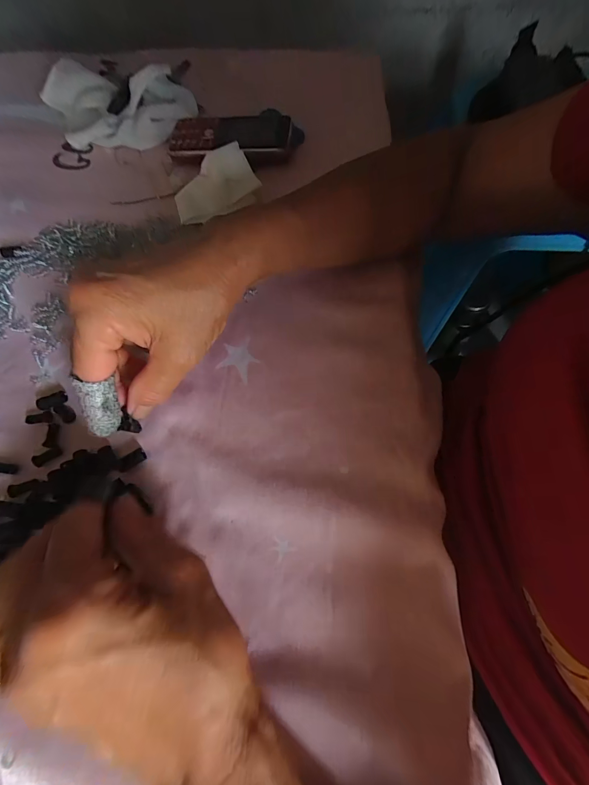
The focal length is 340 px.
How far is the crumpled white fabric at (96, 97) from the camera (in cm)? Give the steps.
Endpoints: (40, 97), (197, 107)
True span ≈ 16.1 cm
Span in pixels = sqrt((197 - 40)^2 + (107 - 97)^2) = 157 px
Depth = focal length * true span / span in pixels = 340 * 16.1 / 157 = 34.9 cm
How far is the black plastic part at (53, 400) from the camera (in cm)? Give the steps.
Endpoints: (36, 406), (67, 396)
True span ≈ 2.4 cm
Span in pixels = sqrt((67 - 36)^2 + (406 - 396)^2) = 33 px
Depth = focal length * true span / span in pixels = 340 * 2.4 / 33 = 24.7 cm
